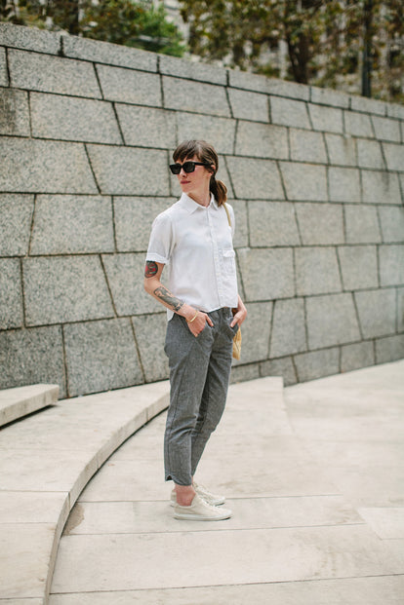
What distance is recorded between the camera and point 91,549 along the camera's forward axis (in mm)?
2750

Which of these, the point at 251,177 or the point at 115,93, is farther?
the point at 251,177

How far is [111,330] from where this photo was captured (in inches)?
206

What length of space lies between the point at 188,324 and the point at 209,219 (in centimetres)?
53

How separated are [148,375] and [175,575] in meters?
3.00

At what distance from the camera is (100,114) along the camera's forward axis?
521 centimetres

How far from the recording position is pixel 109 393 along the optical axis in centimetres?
512

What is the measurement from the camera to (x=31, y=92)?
4.80 m

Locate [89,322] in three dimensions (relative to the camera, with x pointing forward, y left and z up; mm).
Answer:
(5082, 882, -160)

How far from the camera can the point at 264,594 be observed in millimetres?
2422

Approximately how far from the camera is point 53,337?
15.9ft

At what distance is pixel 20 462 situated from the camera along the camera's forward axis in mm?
3377

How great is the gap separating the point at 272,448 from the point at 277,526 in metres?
1.17

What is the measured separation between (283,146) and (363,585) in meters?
5.17

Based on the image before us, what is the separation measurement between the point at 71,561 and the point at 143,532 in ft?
1.26

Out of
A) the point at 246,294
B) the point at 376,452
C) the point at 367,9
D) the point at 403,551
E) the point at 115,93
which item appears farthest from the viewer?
the point at 367,9

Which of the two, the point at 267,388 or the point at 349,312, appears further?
the point at 349,312

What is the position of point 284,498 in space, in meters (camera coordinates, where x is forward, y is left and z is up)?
(3.35, -0.43, -1.01)

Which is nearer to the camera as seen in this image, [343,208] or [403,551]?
[403,551]

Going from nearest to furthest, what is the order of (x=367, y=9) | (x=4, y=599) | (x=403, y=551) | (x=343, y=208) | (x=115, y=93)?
1. (x=4, y=599)
2. (x=403, y=551)
3. (x=115, y=93)
4. (x=343, y=208)
5. (x=367, y=9)

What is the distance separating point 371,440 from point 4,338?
277 centimetres

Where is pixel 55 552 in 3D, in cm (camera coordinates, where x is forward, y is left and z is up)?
(259, 58, -100)

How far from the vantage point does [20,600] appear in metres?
2.10
